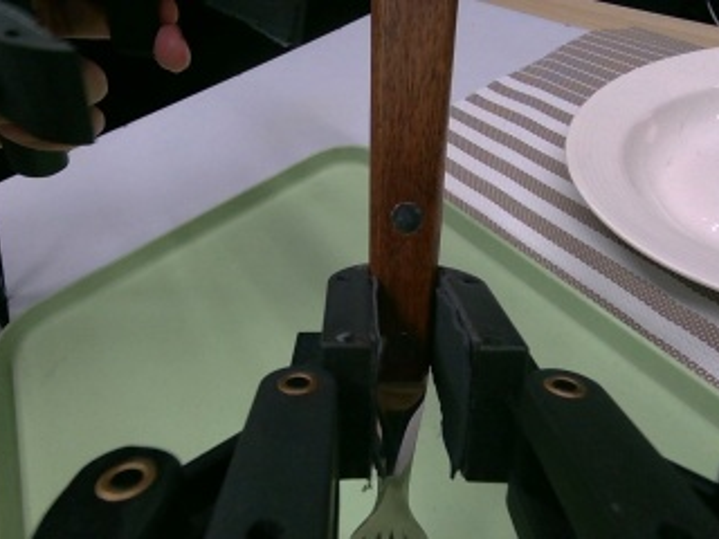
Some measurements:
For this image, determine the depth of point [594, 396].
0.065m

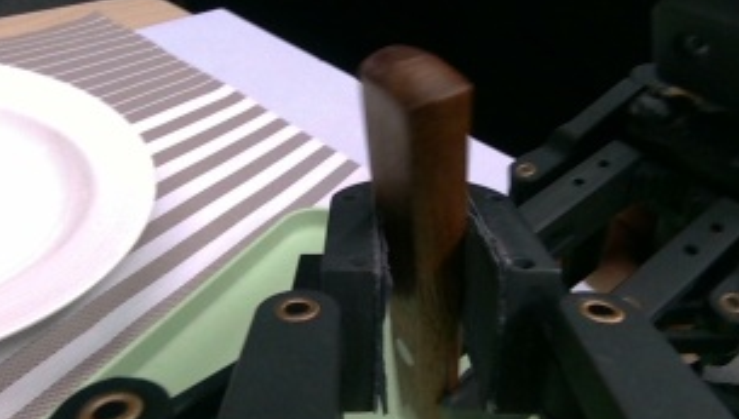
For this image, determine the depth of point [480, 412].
0.116m

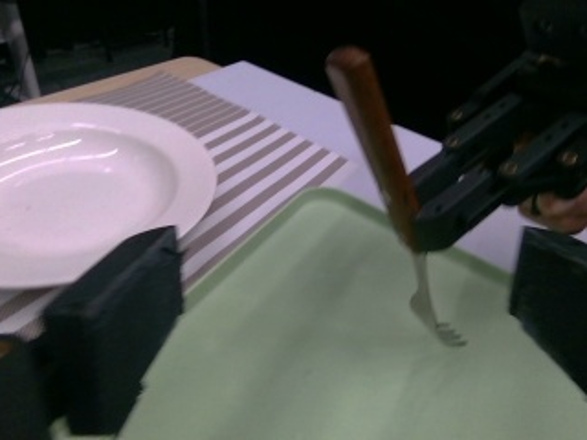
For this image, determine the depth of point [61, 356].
0.064m

